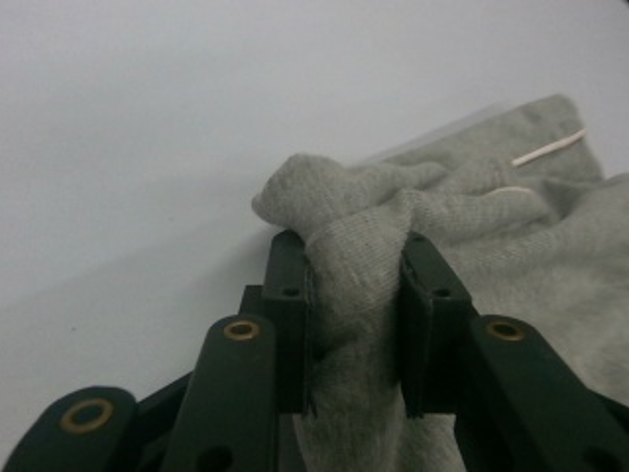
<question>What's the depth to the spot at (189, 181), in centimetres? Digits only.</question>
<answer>13.4</answer>
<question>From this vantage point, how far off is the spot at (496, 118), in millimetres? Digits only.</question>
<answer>183</answer>
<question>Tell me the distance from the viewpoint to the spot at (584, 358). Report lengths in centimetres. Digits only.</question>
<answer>13.2</answer>
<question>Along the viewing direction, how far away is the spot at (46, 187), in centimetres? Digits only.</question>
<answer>11.8</answer>
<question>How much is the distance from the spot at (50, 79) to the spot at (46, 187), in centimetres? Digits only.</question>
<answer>4.1</answer>
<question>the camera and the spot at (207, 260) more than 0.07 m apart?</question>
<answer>Yes</answer>
